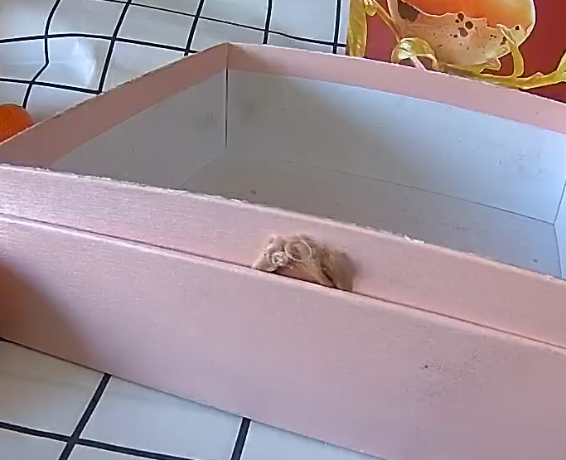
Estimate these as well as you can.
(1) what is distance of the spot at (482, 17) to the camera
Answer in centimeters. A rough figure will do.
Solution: I'd estimate 30 cm.
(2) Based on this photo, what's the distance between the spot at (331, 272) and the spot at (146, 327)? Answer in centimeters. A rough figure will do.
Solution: The distance is about 6 cm.
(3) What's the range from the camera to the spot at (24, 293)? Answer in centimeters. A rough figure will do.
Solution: Roughly 19 cm from the viewpoint.
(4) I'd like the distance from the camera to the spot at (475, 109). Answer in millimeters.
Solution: Looks like 303 mm.
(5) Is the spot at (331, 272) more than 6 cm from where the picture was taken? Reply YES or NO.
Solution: YES
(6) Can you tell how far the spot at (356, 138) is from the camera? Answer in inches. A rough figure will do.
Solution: About 13 in from the camera.
